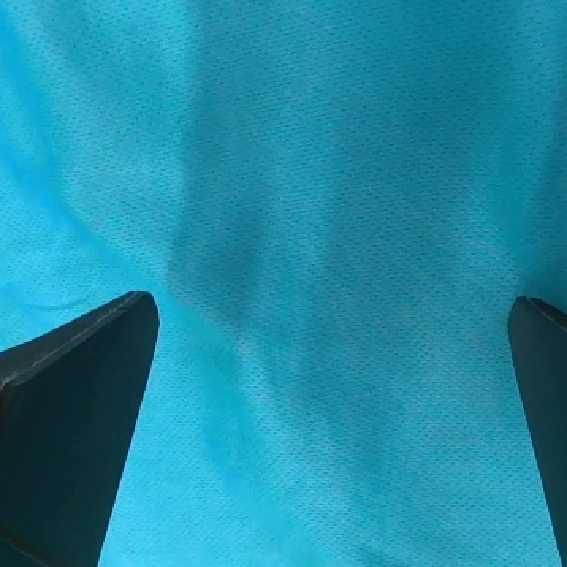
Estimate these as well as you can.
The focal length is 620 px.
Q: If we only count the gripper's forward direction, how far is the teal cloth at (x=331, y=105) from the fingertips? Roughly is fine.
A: around 4 cm
